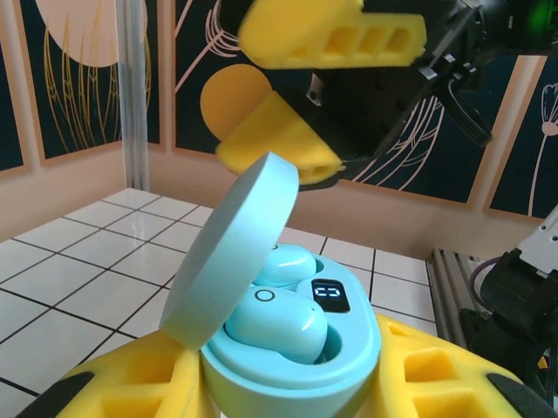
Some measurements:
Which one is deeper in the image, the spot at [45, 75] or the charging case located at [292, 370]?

I think the spot at [45, 75].

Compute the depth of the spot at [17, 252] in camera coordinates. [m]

I'd estimate 0.547 m.

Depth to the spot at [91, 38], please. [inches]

26.6 in or so.

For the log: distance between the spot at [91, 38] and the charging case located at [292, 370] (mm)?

It comes to 808 mm.

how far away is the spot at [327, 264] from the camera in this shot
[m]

It's roughly 0.098 m from the lens.

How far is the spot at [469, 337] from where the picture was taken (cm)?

It's about 47.7 cm away.

